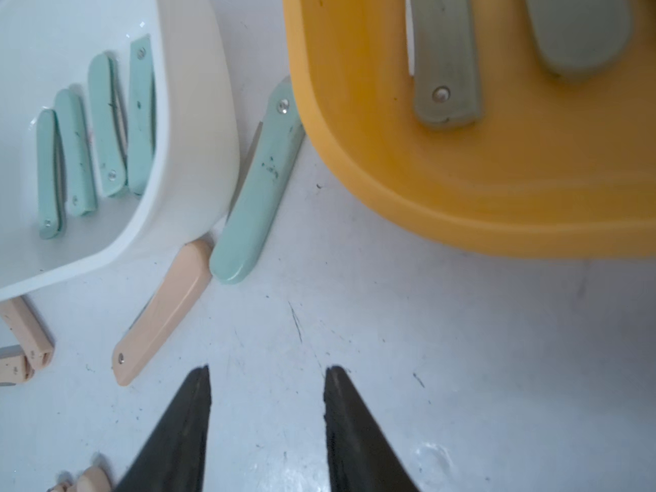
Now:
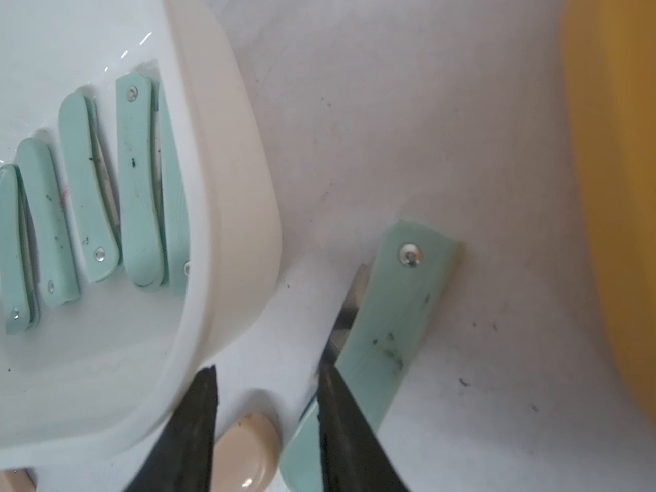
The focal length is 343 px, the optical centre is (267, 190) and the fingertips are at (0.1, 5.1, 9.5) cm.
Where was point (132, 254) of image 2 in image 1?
[134, 174]
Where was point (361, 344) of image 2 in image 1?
[256, 168]
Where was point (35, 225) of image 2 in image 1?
[65, 155]
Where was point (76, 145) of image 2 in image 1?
[99, 94]
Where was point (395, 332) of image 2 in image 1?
[273, 155]
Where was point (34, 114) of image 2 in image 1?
[69, 71]
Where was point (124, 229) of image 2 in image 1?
[130, 157]
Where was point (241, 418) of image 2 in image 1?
[188, 243]
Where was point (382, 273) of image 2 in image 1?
[268, 121]
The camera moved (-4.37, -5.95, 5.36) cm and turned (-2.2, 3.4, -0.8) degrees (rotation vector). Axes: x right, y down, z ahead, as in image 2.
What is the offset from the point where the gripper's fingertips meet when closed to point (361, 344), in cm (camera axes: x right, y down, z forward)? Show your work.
Same point in image 1: (256, 168)
Lens distortion: small
Without the rotation = (256, 168) rotated by (2.2, -3.4, 0.8) degrees = (236, 154)
Parallax in y = 154 - 344 = -190 px
Pixels from centre = 154 - 190 = -36 px
Depth = (focal length * move down - pixels from centre * move ahead) / parallax = (343 * (-5.95) - (-36) * 5.36) / (-190) = (-2040.85 - (-192.96)) / (-190) = -1847.89 / (-190) = 9.7 cm
Right of the camera ≈ 2.7 cm
Down from the camera ≈ 4.1 cm
From the fingertips = (right, down, depth) - fingertips = (2.7, 4.1, 9.7) - (0.1, 5.1, 9.5) = (2.6, -1.0, 0.2) cm
Between the fingers? maybe
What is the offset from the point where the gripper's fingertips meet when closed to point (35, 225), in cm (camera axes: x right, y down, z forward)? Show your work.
Same point in image 1: (65, 155)
Lens distortion: small
Without the rotation = (65, 155) rotated by (2.2, -3.4, 0.8) degrees = (36, 137)
Parallax in y = 137 - 225 = -88 px
Pixels from centre = 137 - 190 = -53 px
Depth = (focal length * move down - pixels from centre * move ahead) / parallax = (343 * (-5.95) - (-53) * 5.36) / (-88) = (-2040.85 - (-284.08)) / (-88) = -1756.77 / (-88) = 20.0 cm
Right of the camera ≈ -13.6 cm
Down from the camera ≈ 1.9 cm
From the fingertips = (right, down, depth) - fingertips = (-13.6, 1.9, 20.0) - (0.1, 5.1, 9.5) = (-13.7, -3.2, 10.5) cm
Between the fingers? no
